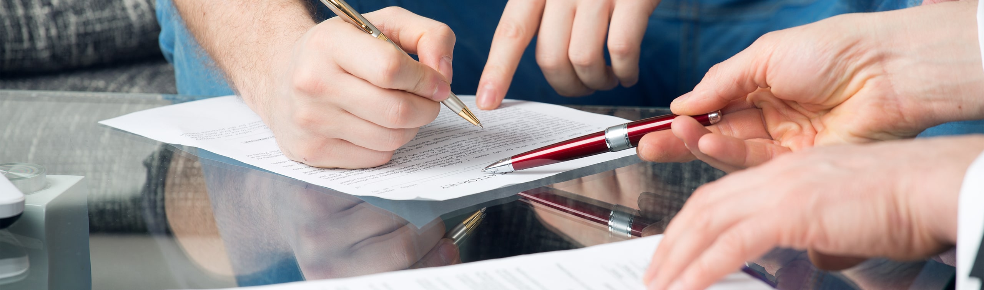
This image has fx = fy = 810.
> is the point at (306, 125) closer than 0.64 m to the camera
yes
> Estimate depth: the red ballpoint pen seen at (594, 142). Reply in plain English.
0.410 m.
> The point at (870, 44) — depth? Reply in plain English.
Around 0.401 m.
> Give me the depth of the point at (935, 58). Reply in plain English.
Its depth is about 0.395 m.
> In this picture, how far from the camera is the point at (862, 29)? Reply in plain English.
0.401 m or so.
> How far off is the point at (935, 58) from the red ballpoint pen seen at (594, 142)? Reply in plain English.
It comes to 0.170 m.
